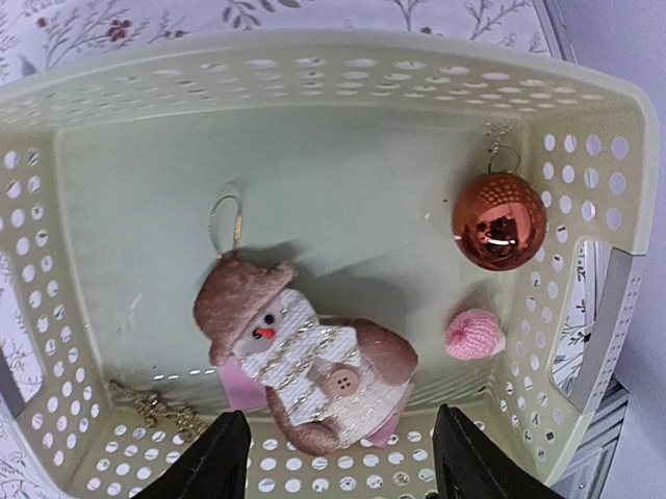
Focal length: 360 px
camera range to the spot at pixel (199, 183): 17.3 centimeters
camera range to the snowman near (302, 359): 17.0 centimeters
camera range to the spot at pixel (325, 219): 18.3 centimeters
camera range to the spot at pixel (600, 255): 20.2 centimeters
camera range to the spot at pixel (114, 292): 18.6 centimeters
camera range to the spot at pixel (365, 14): 15.5 centimeters
